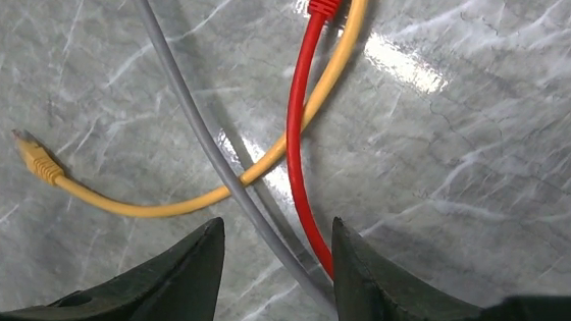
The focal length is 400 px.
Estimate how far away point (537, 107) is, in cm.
14.8
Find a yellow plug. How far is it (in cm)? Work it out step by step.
Location: (39, 161)
Endpoints: (26, 164), (44, 148)
Apparent size = √((44 - 26)² + (164 - 148)²) = 24 px
Physical size ≈ 1.4 cm
Depth = focal length · physical size / apparent size = 400 · 1.4 / 24 = 23.3 cm
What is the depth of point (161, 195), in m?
0.213
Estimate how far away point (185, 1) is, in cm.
19.2
